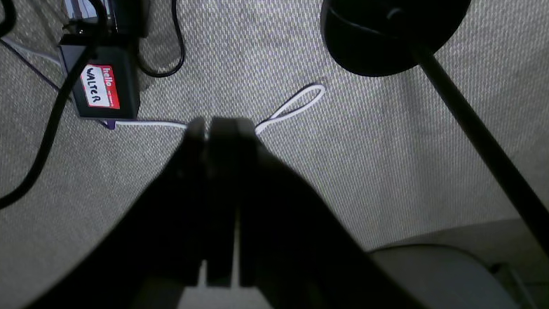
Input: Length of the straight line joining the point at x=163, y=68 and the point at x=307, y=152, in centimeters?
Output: 29.3
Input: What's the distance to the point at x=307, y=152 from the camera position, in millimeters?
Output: 706
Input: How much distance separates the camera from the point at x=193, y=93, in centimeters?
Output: 59.0
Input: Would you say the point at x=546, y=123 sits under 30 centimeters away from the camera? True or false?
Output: false
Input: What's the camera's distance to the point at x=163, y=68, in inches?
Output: 21.8
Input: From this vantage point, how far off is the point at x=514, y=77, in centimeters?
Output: 65.2
